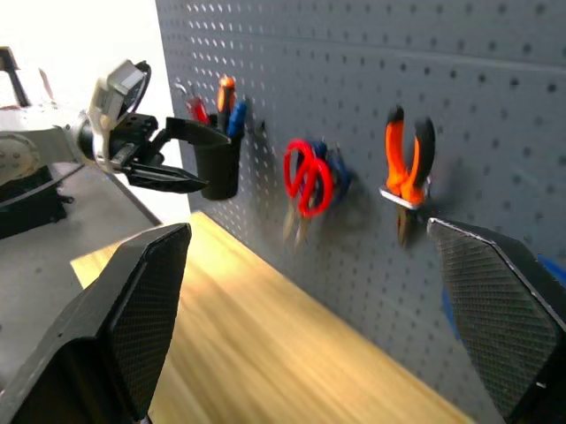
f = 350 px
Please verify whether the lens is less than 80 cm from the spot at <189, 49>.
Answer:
Yes
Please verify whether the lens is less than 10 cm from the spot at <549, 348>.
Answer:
Yes
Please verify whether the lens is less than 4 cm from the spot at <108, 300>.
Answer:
No
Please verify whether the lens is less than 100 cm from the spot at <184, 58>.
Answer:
Yes
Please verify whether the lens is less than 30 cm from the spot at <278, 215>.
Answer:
No
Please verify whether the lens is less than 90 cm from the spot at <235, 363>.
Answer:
Yes
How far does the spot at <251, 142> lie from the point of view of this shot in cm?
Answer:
56
